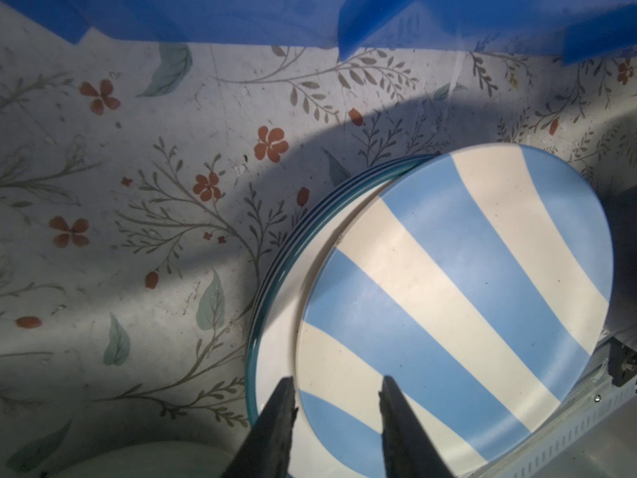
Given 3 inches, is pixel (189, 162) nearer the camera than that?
nope

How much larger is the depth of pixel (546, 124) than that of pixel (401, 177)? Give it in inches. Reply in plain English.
It's 2.5 inches deeper.

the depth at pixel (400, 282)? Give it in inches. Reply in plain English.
5.5 inches, roughly.

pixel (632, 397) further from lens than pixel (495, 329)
yep

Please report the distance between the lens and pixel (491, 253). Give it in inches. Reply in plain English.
I'd estimate 5.7 inches.

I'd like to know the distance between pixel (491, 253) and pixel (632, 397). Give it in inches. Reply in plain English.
It comes to 16.5 inches.

